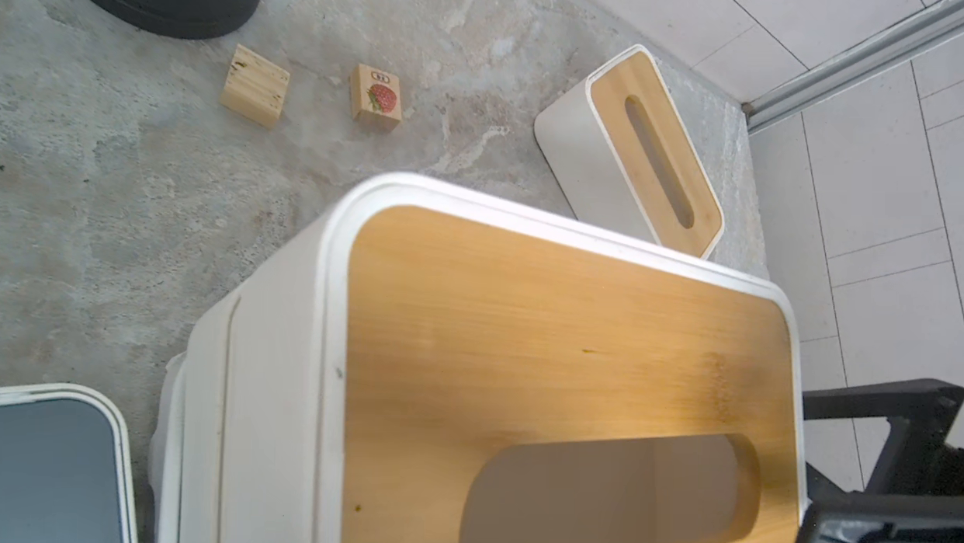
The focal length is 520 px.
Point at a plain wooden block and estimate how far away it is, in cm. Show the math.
Position in the image: (253, 97)
Opposite edges: (241, 114), (268, 61)
Size in pixels = sqrt((268 - 241)^2 + (114 - 61)^2) = 59 px
Physical size: about 3.2 cm
Depth = focal length * physical size / size in pixels = 520 * 3.2 / 59 = 28.2 cm
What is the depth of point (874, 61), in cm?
63.8
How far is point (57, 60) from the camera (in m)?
0.243
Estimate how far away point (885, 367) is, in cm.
63.4
